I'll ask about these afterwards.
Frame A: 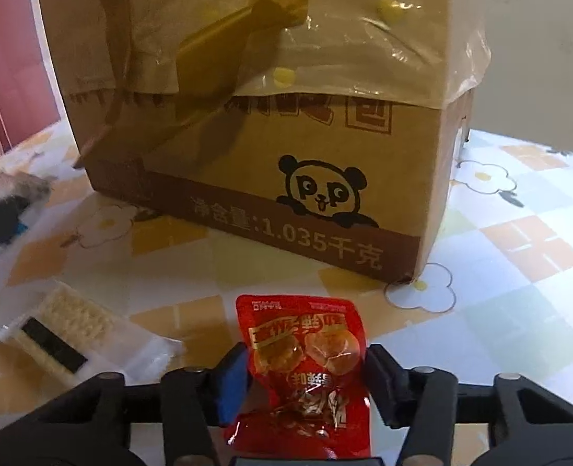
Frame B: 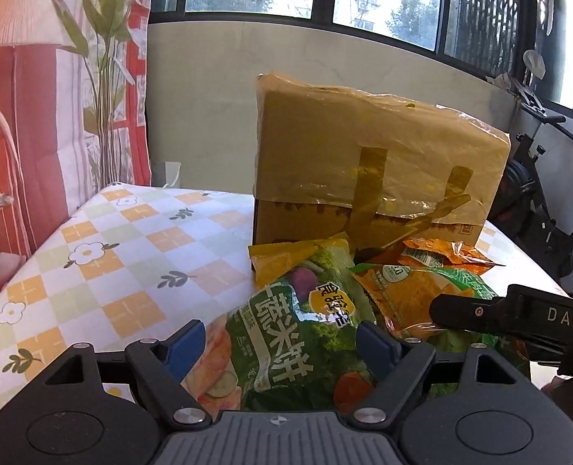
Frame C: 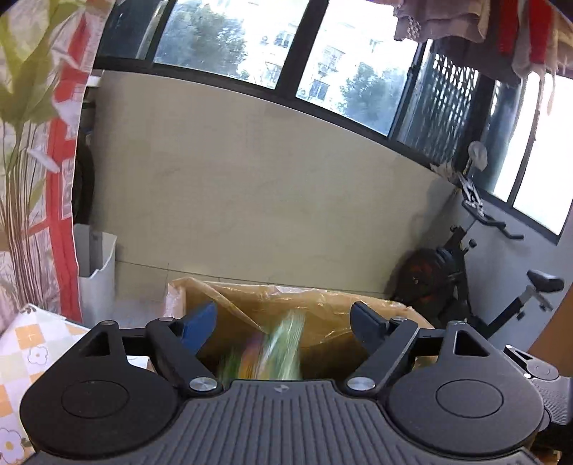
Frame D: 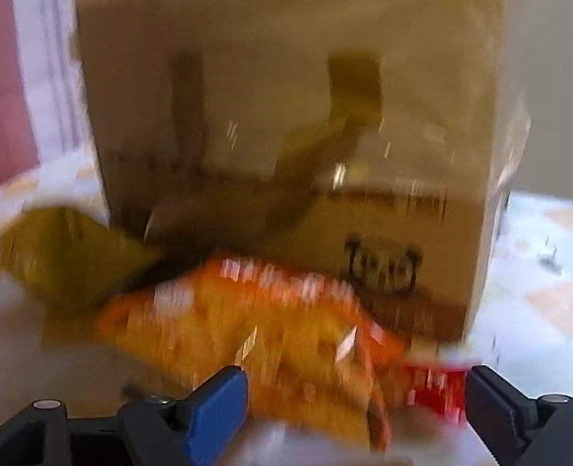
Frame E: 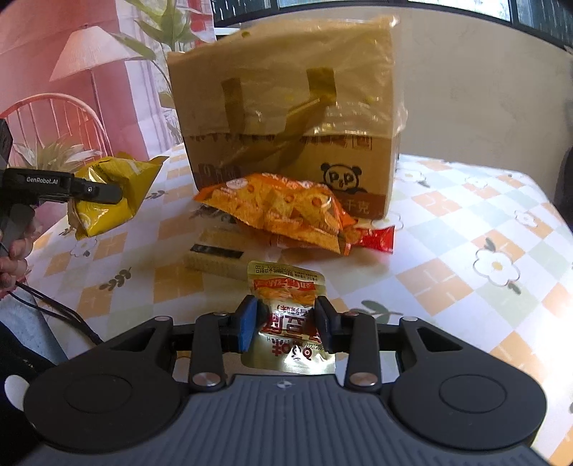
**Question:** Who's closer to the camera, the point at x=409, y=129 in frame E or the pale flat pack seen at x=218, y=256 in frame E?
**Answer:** the pale flat pack seen at x=218, y=256 in frame E

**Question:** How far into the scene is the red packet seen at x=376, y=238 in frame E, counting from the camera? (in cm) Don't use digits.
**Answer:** twenty-five centimetres

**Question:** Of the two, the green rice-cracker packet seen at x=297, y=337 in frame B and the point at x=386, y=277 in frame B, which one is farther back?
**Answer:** the point at x=386, y=277 in frame B

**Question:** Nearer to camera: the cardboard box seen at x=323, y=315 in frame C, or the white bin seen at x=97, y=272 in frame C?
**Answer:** the cardboard box

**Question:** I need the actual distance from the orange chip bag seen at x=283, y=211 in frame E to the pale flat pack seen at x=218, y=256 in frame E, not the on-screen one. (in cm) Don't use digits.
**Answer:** eight centimetres

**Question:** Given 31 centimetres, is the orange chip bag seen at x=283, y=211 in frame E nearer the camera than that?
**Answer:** yes

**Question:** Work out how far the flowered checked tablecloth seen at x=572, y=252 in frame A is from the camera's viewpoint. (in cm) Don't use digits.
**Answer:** twenty-one centimetres

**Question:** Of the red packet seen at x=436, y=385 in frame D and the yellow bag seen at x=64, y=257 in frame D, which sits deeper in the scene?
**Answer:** the yellow bag

